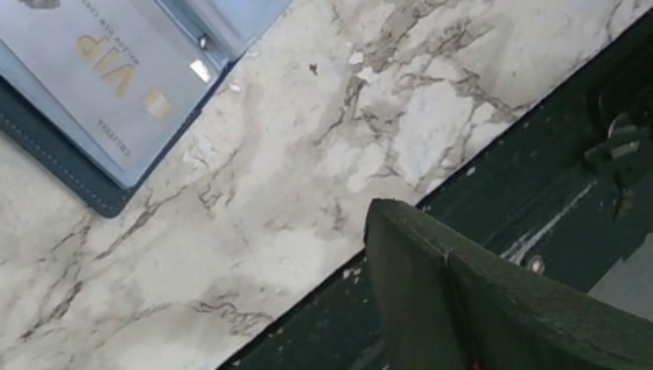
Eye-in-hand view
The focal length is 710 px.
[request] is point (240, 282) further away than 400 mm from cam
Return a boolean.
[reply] False
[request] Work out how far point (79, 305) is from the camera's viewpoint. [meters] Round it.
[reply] It's 0.27 m away.
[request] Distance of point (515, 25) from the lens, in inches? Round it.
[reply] The depth is 16 in.
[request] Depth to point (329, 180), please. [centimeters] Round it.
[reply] 34 cm.
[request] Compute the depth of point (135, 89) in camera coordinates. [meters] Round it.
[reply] The camera is 0.26 m from point (135, 89).
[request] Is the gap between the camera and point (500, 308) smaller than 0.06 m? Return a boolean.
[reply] False
